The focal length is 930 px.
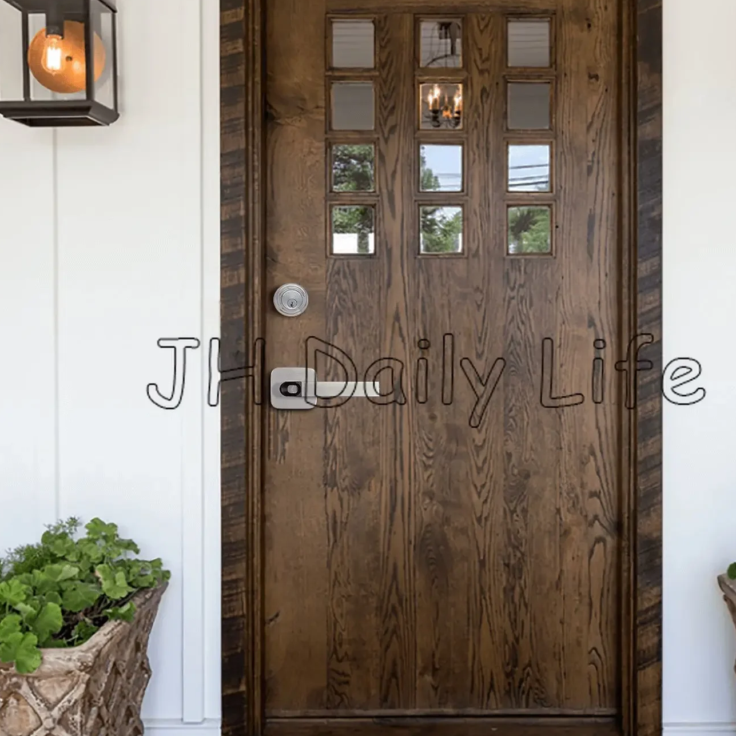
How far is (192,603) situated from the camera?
2.24 meters

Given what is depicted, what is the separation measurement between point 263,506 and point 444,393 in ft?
1.72

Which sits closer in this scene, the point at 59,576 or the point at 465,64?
the point at 59,576

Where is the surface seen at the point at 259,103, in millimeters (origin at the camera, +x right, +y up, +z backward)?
(-258, 631, -2262)

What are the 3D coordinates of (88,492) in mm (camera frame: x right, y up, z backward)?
(-656, -293, -2252)

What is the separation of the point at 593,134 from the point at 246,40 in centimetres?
86

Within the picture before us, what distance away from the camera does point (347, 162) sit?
2.32 meters

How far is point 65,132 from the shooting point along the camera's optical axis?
224 cm

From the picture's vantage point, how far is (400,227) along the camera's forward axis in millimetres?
2311

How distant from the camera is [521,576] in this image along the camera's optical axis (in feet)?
7.58

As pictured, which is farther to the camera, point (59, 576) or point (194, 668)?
point (194, 668)

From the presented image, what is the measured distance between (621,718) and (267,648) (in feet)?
2.93

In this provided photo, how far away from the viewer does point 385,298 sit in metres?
2.32

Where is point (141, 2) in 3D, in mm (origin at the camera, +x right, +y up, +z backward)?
(-525, 853, -2227)

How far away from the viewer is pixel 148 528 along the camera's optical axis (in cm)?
224

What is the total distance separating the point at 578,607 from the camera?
2297mm

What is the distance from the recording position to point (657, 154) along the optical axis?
7.06 ft

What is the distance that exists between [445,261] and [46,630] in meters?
1.22

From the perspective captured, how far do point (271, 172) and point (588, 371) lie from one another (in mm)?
921

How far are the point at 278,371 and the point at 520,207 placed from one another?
723 millimetres

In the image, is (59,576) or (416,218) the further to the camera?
(416,218)
